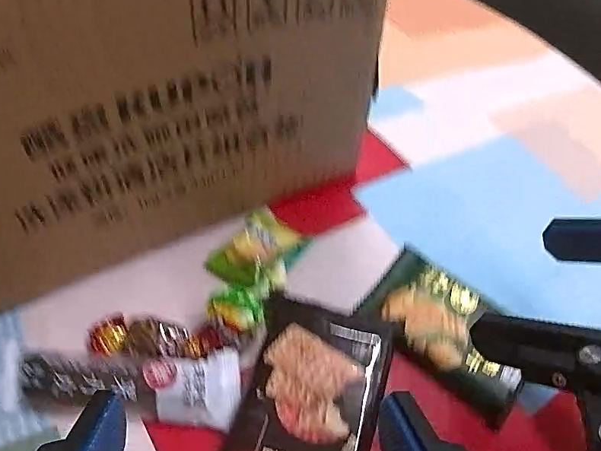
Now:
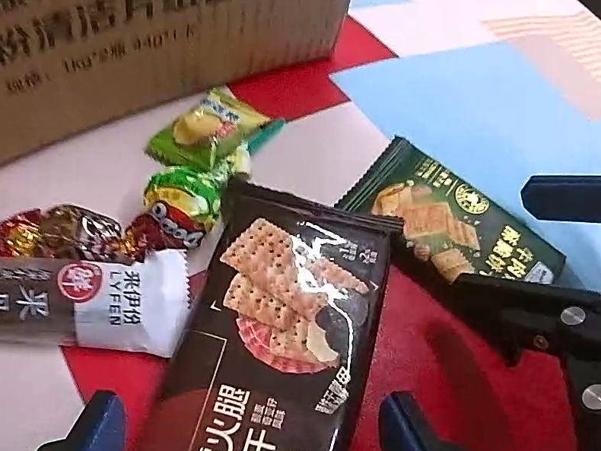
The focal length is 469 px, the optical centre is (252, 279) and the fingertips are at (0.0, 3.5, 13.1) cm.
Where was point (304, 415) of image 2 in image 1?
out of view
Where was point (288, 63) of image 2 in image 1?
[317, 184]
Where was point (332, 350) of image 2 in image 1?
[344, 423]
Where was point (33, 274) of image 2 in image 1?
[122, 367]
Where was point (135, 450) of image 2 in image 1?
out of view
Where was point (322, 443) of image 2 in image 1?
out of view
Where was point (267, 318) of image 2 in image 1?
[297, 401]
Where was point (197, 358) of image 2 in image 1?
[246, 430]
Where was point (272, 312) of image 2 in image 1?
[301, 396]
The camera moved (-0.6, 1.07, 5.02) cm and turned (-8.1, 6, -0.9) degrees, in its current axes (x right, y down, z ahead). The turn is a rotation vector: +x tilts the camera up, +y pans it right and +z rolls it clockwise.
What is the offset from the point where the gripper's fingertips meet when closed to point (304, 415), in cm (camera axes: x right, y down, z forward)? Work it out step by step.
Match in image 1: out of view, so can't triangulate
Depth by eye ≈ 11.8 cm
Right of the camera ≈ 1.4 cm
Down from the camera ≈ 3.6 cm
Offset = (right, down, depth) - fingertips = (1.4, 3.6, 11.8) - (0.0, 3.5, 13.1) = (1.4, 0.1, -1.3) cm
Between the fingers? yes
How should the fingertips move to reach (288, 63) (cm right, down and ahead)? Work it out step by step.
Match in image 1: (317, 184)
Lens distortion: too large to triangulate
Depth by eye ≈ 19.8 cm
Right of the camera ≈ 1.7 cm
Down from the camera ≈ -9.9 cm
Offset = (right, down, depth) - fingertips = (1.7, -9.9, 19.8) - (0.0, 3.5, 13.1) = (1.7, -13.4, 6.7) cm
Between the fingers? no
